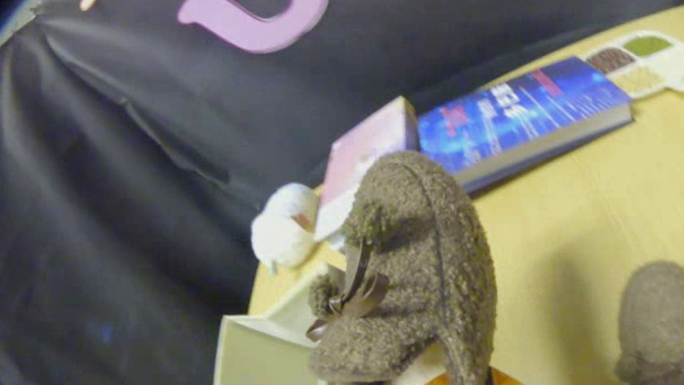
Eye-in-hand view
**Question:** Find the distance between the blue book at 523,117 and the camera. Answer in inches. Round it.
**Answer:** Around 15 inches.

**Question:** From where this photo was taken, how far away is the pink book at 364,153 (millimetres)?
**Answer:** Around 531 millimetres.

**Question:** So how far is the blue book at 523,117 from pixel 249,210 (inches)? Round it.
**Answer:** Around 33 inches.

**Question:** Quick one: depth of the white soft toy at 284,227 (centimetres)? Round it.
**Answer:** Around 64 centimetres.

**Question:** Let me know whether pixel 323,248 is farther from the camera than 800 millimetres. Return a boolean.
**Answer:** False

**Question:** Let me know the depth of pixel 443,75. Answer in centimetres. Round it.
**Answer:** Around 70 centimetres.

